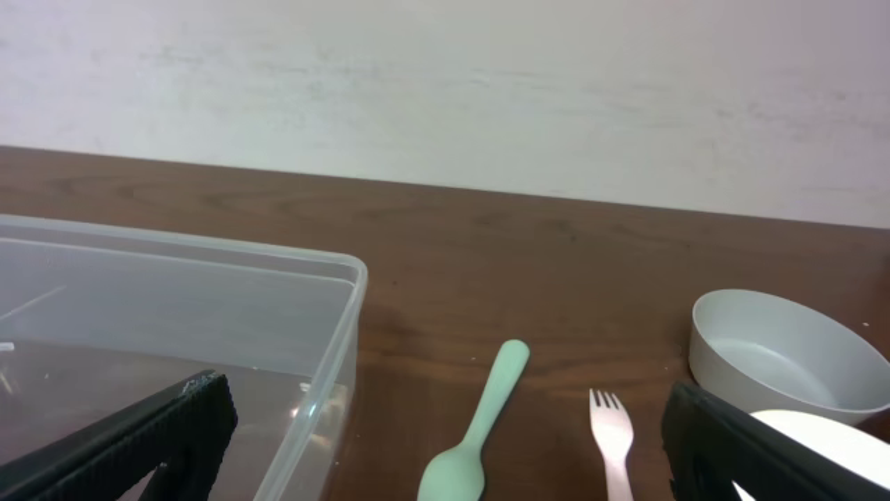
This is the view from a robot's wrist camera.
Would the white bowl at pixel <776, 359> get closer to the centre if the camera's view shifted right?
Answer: yes
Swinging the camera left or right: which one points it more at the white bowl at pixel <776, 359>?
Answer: right
